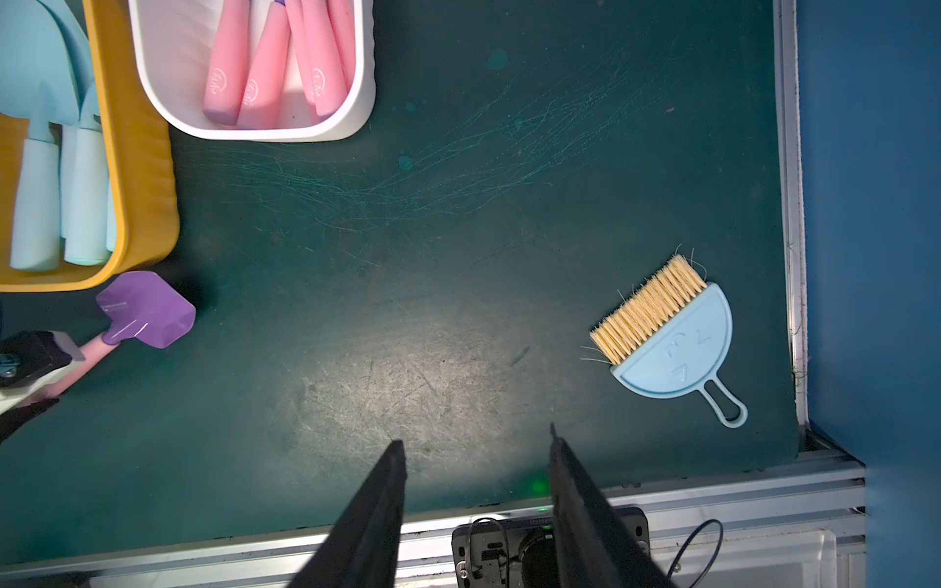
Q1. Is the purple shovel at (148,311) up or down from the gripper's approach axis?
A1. Down

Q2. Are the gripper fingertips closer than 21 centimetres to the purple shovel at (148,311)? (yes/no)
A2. No

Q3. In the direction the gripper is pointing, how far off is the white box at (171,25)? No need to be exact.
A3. 10 inches

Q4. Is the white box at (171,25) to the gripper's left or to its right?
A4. Left

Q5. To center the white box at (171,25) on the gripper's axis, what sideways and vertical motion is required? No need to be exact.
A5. 9 inches left, 5 inches up

